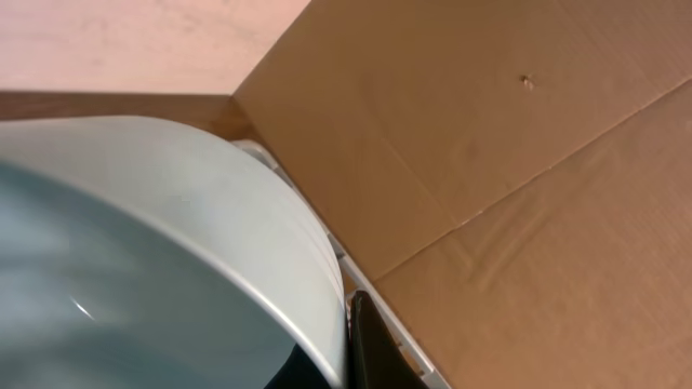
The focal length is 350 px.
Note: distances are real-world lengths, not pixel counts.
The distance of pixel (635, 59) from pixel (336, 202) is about 17 inches.
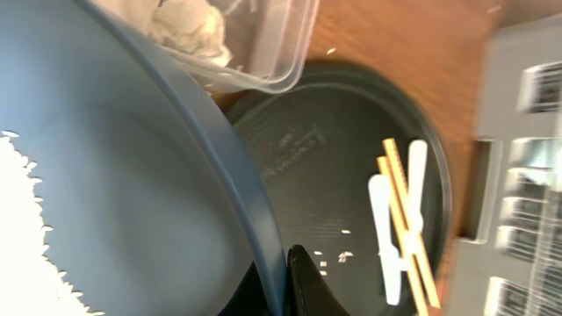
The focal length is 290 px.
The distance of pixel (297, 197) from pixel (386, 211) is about 5 inches.
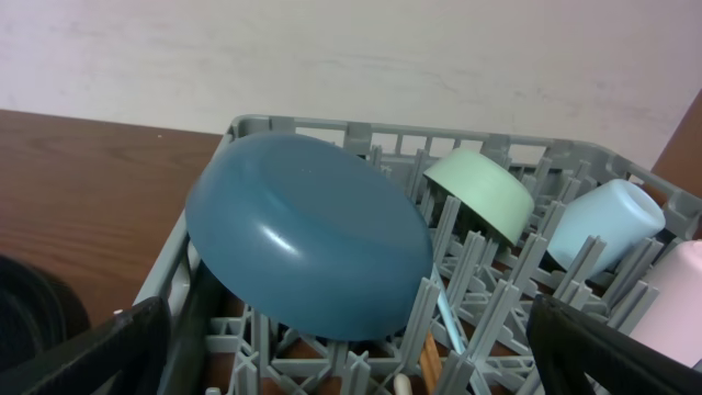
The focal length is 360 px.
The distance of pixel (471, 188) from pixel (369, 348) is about 6 inches.
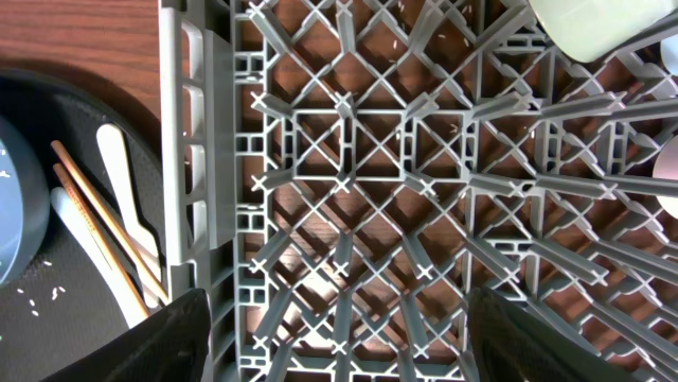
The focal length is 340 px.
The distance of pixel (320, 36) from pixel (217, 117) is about 4 inches.
